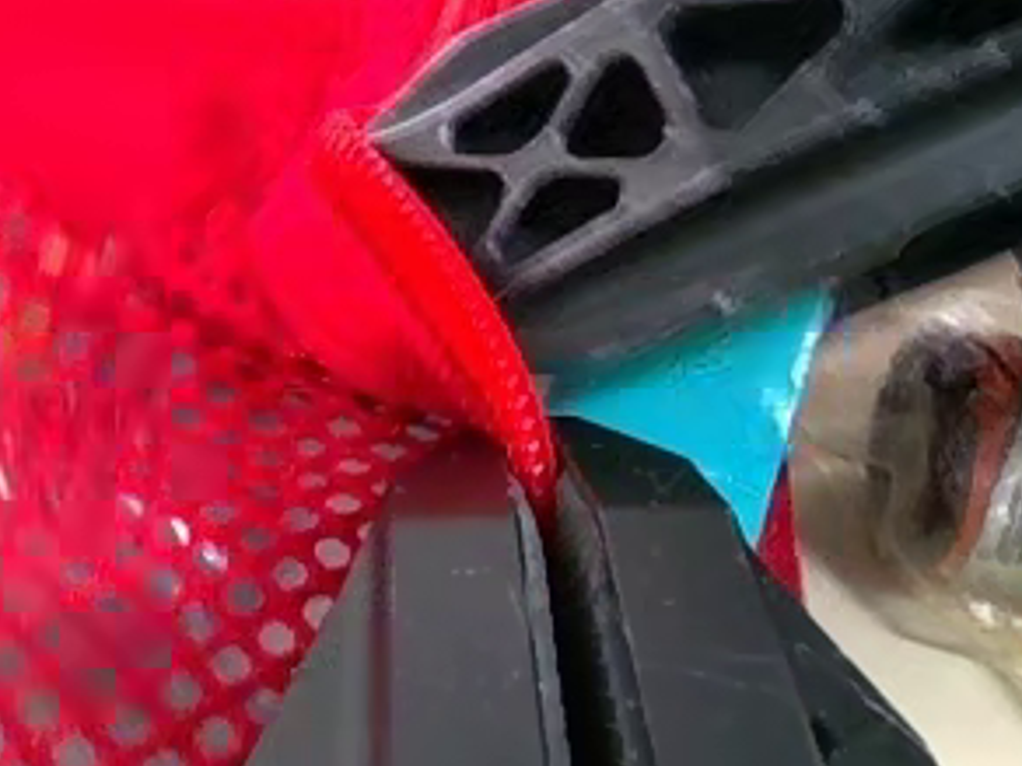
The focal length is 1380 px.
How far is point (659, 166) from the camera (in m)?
0.094
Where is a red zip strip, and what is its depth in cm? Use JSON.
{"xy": [376, 201], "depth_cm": 9.4}
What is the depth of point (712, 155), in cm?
9.2
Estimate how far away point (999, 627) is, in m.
0.147
